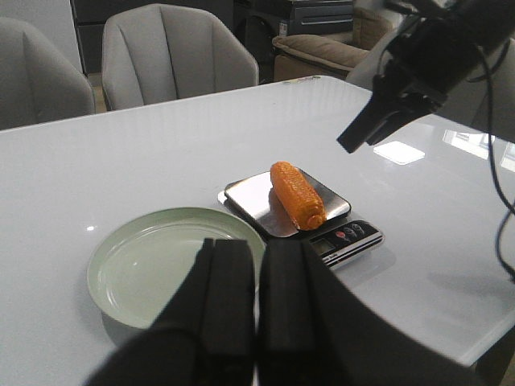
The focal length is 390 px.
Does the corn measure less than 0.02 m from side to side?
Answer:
No
